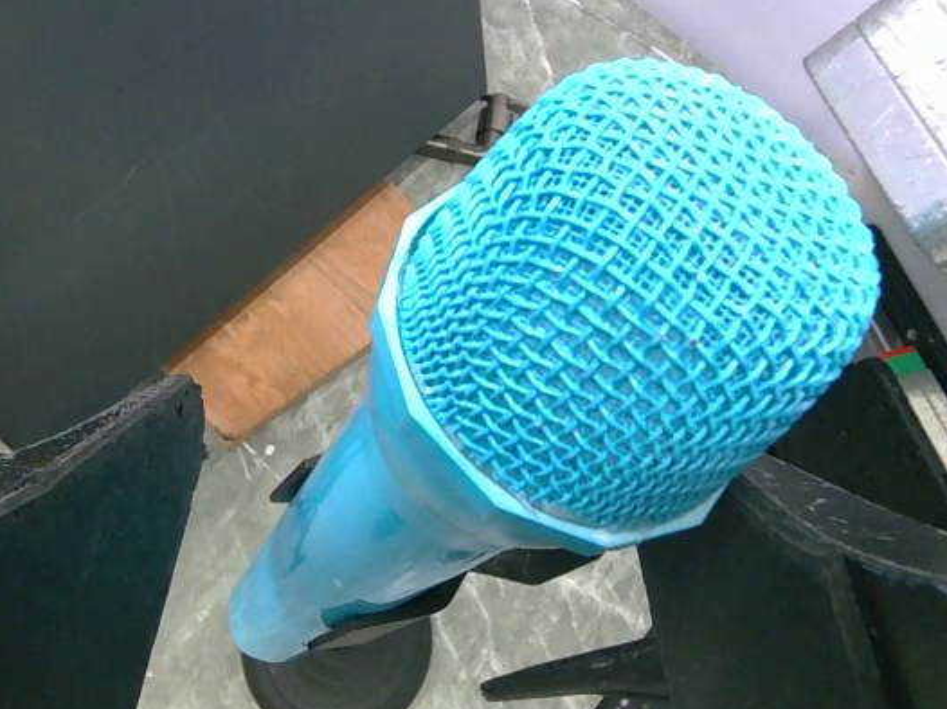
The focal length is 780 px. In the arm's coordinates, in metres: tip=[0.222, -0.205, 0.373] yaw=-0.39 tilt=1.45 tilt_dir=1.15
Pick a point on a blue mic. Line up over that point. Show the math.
Blue mic: pixel (620, 301)
Going straight down, the gripper lands at: (411, 394)
Error right in the image ≈ 0.004 m
Error up in the image ≈ -0.026 m (as if seen from straight overhead; perspective puts the point's pixel above the landing spot)
Image right, in the arm's axes = (cos(yaw), sin(yaw)) = (cos(-0.39), sin(-0.39)) = (0.925, -0.380)
Image up, in the arm's axes = (-sin(yaw), cos(yaw)) = (0.380, 0.925)
Move = error right * image right + error up * image up = 0.004 * (0.925, -0.380) + (-0.026) * (0.380, 0.925) = (-0.006, -0.026) m
Target = tip + move = (0.222, -0.205) + (-0.006, -0.026) = (0.216, -0.231) m
Distance to move = sqrt((-0.006)^2 + (-0.026)^2) = 0.027 m
Lined up already (within 0.02 m)? 0.027 >= 0.02, so no
